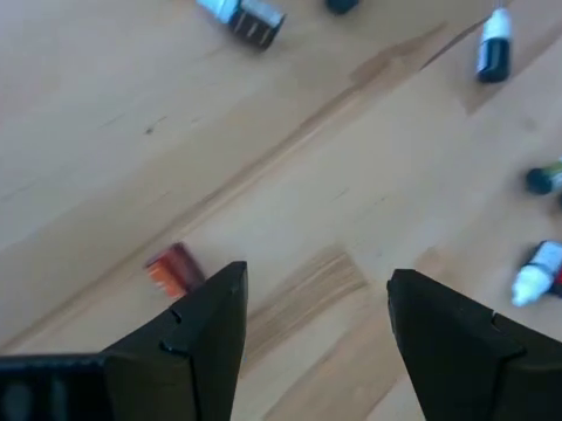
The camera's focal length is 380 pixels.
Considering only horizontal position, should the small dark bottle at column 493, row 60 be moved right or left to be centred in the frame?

left

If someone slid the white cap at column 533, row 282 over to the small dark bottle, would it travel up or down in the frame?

up

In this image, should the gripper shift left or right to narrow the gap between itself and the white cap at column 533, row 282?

right

